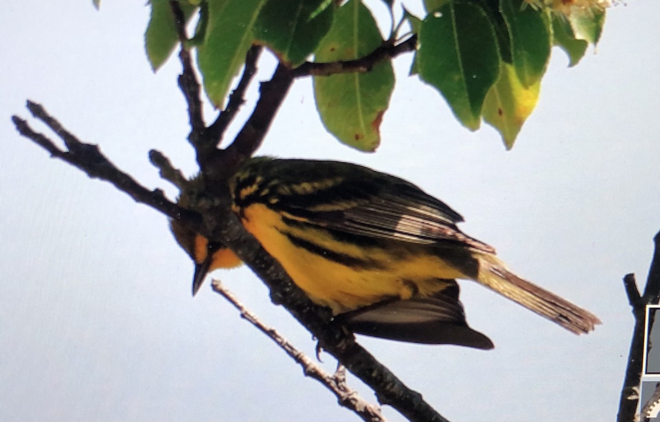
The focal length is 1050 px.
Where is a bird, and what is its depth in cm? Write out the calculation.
Pixel: (368, 252)
Edges: (183, 193), (593, 328)
Size in the image = sqrt((593 - 183)^2 + (328 - 193)^2) = 432 px
Actual size: about 11.8 cm
Distance = focal length * actual size / size in the image = 1050 * 11.8 / 432 = 28.7 cm
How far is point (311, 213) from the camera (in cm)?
28.7
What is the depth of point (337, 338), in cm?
26.2
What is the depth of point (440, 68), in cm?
20.5
